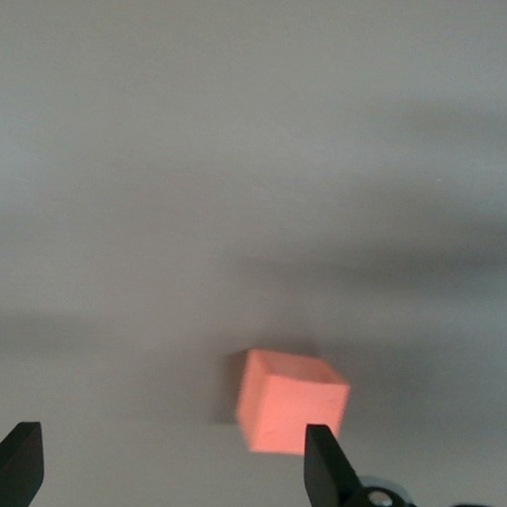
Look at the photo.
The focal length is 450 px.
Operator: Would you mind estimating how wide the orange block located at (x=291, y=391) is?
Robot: roughly 0.083 m
